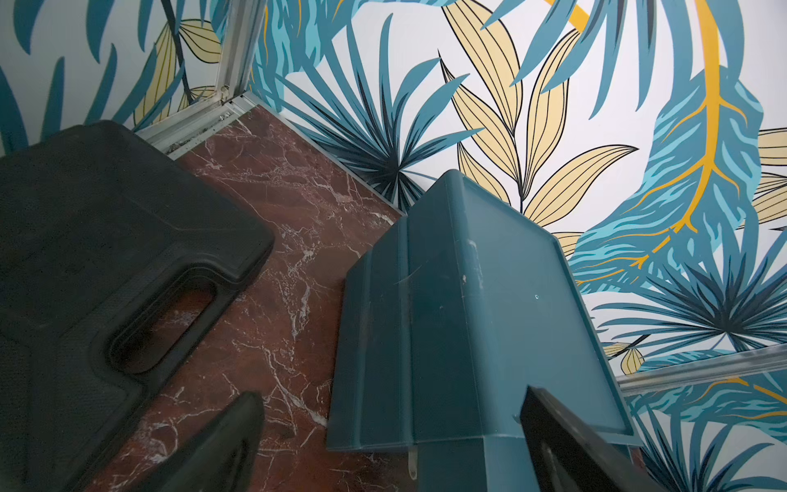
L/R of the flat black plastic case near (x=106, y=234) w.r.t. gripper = left
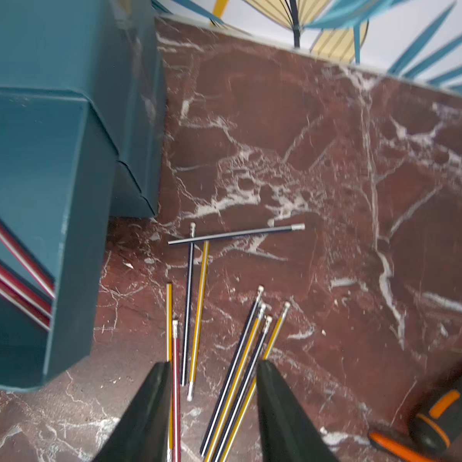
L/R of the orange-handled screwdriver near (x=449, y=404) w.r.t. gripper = right
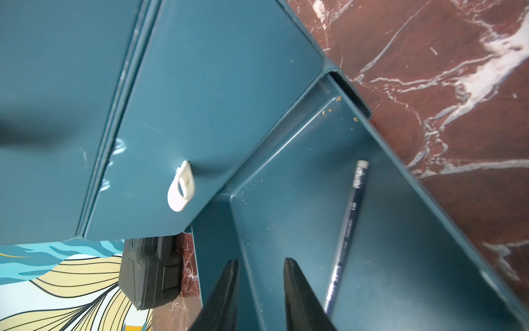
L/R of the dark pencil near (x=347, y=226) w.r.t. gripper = right
